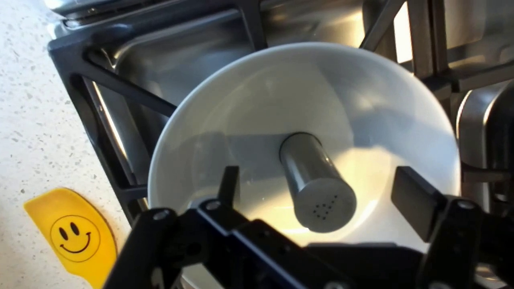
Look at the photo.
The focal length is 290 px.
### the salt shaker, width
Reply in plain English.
3.0 centimetres or so.

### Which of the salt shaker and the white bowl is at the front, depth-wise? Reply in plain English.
The salt shaker is nearer.

